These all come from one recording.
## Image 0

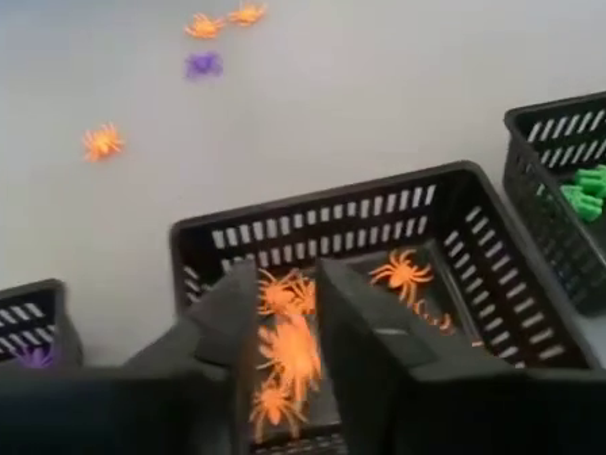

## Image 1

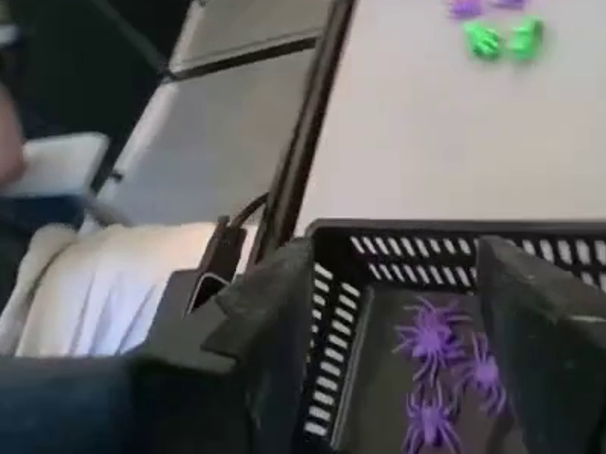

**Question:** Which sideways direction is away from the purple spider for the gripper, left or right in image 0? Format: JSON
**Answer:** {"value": "right"}

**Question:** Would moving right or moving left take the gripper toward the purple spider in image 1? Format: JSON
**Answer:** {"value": "right"}

